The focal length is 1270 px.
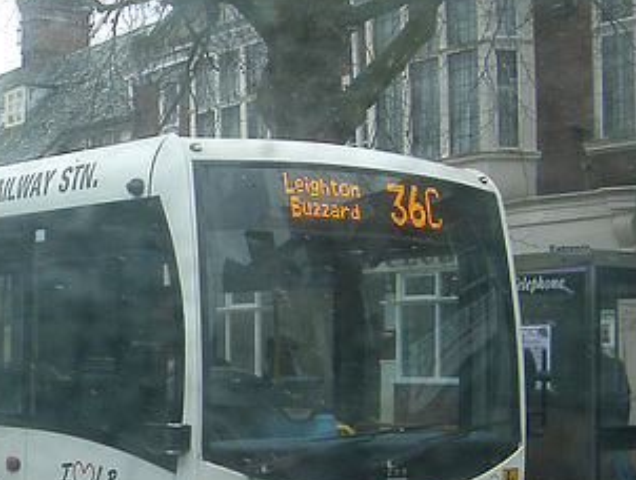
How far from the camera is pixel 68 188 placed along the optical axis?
721cm

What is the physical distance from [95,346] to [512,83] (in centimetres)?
1149

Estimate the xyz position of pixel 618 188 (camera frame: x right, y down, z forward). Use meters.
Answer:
(3.55, -0.61, 15.39)

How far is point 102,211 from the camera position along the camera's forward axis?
6905 millimetres

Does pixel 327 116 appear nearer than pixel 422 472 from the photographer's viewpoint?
No

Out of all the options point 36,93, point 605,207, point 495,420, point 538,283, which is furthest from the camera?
point 36,93

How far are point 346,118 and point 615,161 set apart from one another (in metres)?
6.11

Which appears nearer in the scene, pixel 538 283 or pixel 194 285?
pixel 194 285

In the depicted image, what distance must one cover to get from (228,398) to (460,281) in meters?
1.81

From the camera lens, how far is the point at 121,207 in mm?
6761

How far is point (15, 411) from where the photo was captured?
7375mm

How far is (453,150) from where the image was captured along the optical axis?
18228mm

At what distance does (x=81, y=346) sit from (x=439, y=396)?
2.03 metres

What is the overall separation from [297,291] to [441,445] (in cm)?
119

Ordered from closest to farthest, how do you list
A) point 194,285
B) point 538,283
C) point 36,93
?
point 194,285 → point 538,283 → point 36,93

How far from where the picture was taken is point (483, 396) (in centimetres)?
735

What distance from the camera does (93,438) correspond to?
6.73 metres

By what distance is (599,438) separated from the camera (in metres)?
8.63

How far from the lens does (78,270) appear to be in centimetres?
702

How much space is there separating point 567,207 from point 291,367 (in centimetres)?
1029

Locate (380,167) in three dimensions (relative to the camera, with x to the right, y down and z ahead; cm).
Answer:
(34, -40, 715)

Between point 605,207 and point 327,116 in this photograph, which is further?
point 605,207

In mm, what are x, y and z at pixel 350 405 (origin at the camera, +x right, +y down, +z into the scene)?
(173, 885, 6805)
